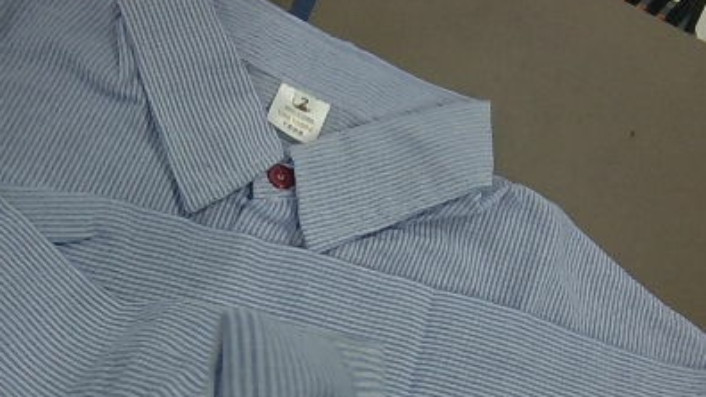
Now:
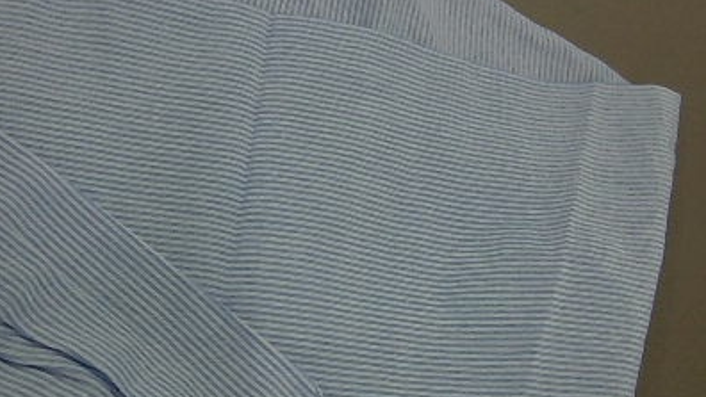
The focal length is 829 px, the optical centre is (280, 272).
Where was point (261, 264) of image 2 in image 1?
out of view
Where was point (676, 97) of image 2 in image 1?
out of view
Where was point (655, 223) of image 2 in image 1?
out of view
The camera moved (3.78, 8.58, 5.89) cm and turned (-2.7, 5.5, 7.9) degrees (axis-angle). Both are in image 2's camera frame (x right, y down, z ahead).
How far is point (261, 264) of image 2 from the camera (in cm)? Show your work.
Same point in image 1: out of view, so can't triangulate
Depth ≈ 29.5 cm
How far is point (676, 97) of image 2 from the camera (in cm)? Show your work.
Same point in image 1: out of view, so can't triangulate
Depth ≈ 37.3 cm
